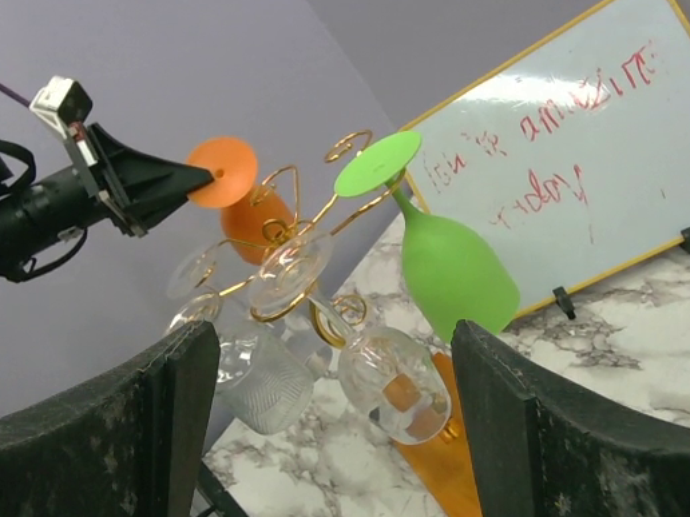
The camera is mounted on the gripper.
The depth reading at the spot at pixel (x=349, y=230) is 40.5 inches.
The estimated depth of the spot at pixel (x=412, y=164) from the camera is 26.5 inches.
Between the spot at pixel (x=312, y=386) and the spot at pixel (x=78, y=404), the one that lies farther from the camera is the spot at pixel (x=312, y=386).
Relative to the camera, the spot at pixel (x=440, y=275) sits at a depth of 15.9 inches.
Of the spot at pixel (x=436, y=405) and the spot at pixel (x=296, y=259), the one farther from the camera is the spot at pixel (x=436, y=405).
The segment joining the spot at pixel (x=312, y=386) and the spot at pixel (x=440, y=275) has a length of 5.5 inches.
